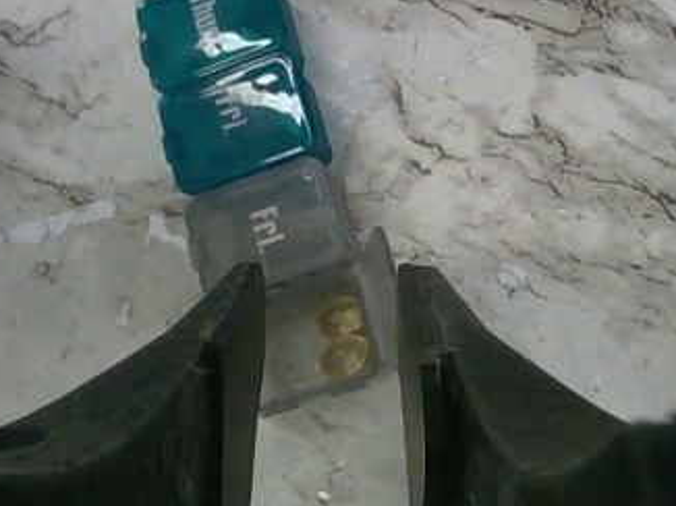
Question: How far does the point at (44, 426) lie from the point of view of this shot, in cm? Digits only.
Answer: 8

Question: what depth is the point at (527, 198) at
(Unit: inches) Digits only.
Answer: 8

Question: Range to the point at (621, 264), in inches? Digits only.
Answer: 8

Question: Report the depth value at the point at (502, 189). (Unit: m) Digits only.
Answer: 0.21

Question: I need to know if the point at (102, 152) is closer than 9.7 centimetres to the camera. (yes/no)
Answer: No

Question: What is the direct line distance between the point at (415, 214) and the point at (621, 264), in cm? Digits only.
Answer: 5

